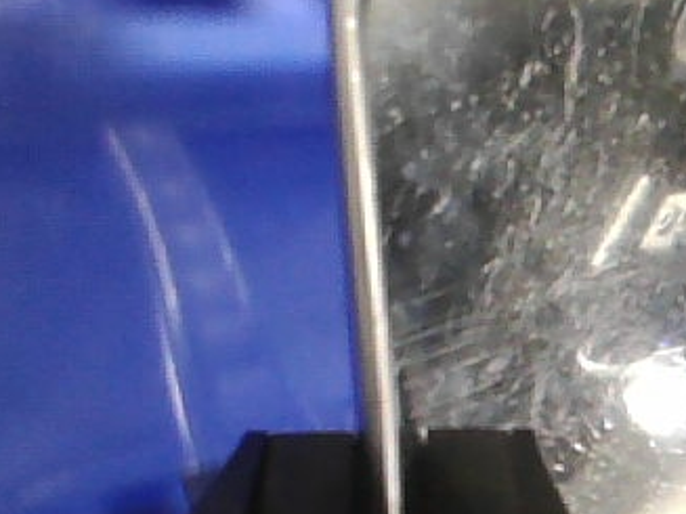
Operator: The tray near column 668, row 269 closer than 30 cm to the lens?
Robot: yes
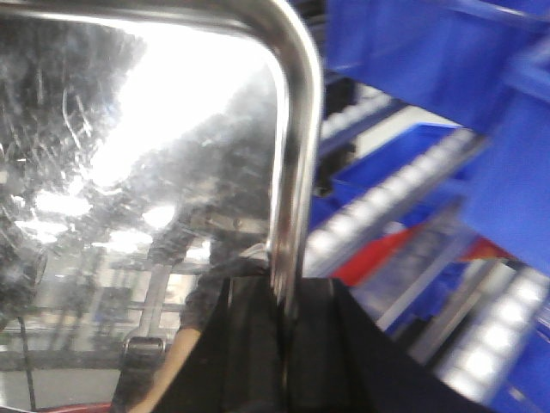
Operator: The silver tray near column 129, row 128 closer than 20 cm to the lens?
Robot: yes
